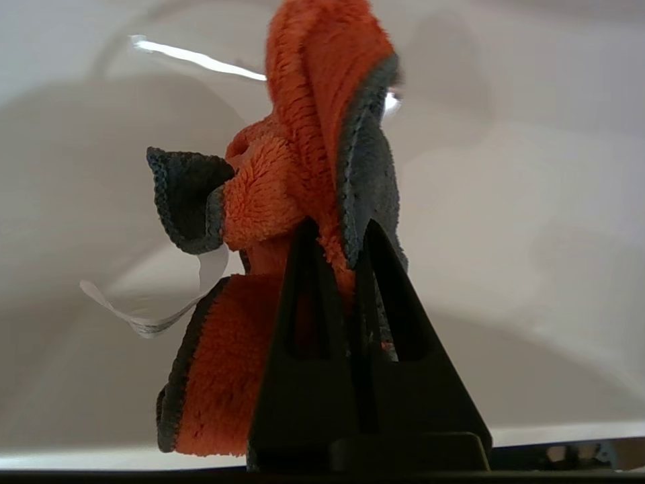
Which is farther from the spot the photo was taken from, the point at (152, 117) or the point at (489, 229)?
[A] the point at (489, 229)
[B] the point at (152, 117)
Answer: A
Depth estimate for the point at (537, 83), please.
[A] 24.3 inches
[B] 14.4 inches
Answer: B
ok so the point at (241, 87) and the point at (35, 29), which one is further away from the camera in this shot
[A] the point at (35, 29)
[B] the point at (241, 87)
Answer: B
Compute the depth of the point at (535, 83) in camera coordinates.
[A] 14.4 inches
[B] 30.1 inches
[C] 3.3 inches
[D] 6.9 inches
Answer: A
